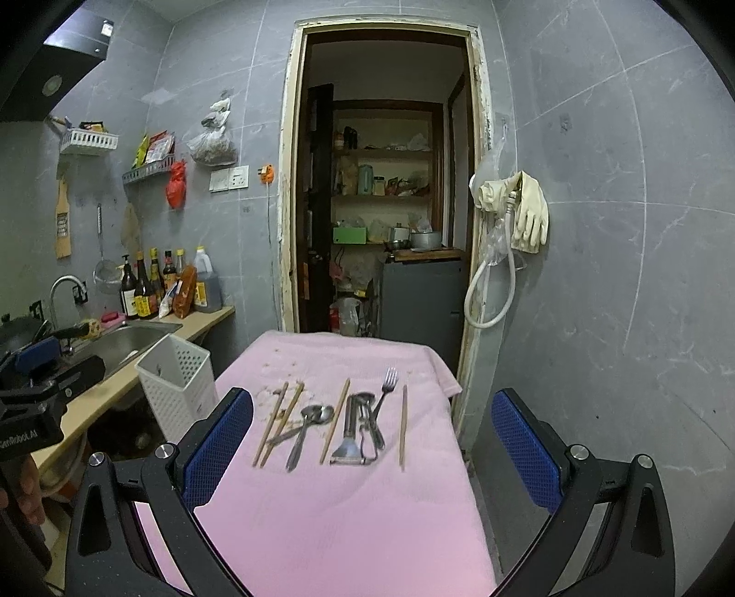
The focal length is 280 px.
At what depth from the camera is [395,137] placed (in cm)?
200.6

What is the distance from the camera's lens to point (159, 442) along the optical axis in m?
0.73

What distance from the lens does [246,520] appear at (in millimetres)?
252

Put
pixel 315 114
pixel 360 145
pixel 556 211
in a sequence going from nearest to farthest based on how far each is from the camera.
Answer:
1. pixel 556 211
2. pixel 315 114
3. pixel 360 145

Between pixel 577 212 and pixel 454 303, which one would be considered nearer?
pixel 577 212

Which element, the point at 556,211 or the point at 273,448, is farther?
the point at 556,211

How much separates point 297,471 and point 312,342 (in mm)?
416

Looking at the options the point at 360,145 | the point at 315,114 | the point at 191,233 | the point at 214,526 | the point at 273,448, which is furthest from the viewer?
the point at 360,145

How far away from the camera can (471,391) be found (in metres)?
1.12

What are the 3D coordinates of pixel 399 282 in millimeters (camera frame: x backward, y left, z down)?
(-1356, -148, -132)

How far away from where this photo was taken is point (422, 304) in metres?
1.39

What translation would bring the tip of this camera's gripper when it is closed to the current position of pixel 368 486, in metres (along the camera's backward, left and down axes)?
(-0.201, 0.002, 0.203)

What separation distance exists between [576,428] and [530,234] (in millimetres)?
529

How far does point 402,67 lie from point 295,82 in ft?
4.64

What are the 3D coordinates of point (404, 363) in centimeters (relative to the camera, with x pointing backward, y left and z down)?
(-66.7, -8.5, 13.0)

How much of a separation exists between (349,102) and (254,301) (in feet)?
5.99

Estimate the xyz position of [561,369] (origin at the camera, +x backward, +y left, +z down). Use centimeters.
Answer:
(-60.5, -50.2, 15.8)

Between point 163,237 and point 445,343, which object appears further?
point 445,343

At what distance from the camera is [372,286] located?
1909mm

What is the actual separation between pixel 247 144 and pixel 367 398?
96.3 centimetres

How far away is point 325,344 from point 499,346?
0.70m

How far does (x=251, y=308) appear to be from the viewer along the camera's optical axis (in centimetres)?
104.6

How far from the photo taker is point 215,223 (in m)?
0.95

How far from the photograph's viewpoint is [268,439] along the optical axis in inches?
15.96

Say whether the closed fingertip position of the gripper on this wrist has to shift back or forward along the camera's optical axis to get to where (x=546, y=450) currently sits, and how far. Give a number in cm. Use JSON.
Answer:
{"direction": "back", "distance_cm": 6.3}

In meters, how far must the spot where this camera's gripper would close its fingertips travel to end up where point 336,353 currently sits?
0.57

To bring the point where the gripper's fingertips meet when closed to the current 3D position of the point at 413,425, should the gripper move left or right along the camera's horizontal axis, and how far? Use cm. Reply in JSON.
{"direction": "right", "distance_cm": 7.4}
